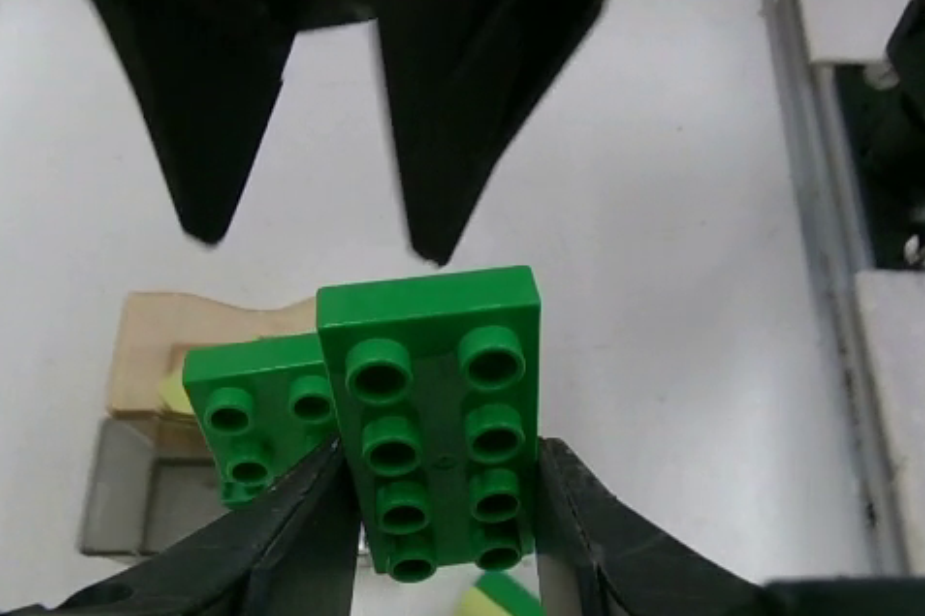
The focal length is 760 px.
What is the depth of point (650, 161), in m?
0.59
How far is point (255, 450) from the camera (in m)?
0.15
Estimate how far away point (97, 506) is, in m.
0.42
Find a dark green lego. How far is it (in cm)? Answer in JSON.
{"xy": [433, 357], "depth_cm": 11.1}
